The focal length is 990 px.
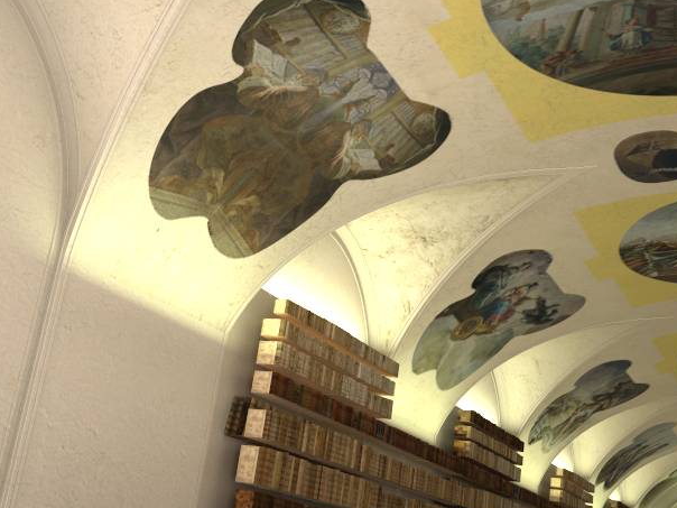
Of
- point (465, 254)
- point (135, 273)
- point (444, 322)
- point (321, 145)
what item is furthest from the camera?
point (444, 322)

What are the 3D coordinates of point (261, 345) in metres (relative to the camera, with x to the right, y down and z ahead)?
(-1.00, 1.20, 13.00)

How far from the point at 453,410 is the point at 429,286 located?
17.4 feet

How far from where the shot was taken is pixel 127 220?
10.6m

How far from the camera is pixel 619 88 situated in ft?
39.0

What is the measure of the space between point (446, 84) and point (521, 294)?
23.2 ft

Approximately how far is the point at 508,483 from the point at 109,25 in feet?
50.8

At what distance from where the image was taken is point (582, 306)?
19.2m

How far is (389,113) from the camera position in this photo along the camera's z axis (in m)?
11.8

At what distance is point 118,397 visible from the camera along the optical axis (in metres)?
10.8

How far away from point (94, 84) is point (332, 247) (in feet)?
21.1

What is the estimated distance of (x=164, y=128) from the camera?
33.7ft

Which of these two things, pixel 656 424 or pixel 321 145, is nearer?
pixel 321 145

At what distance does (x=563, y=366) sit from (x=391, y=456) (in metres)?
6.50

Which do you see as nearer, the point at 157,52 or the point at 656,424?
the point at 157,52

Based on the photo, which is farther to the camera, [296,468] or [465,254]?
[465,254]

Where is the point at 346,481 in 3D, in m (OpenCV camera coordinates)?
(0.12, 3.32, 14.60)

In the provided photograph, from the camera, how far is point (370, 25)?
406 inches

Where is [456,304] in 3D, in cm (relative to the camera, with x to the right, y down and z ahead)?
(202, 86, 1695)

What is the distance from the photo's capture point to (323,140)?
11.8 m

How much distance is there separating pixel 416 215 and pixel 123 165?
20.0ft

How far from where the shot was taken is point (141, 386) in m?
11.2

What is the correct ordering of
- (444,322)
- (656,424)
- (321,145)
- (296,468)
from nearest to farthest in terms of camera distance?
1. (321,145)
2. (296,468)
3. (444,322)
4. (656,424)
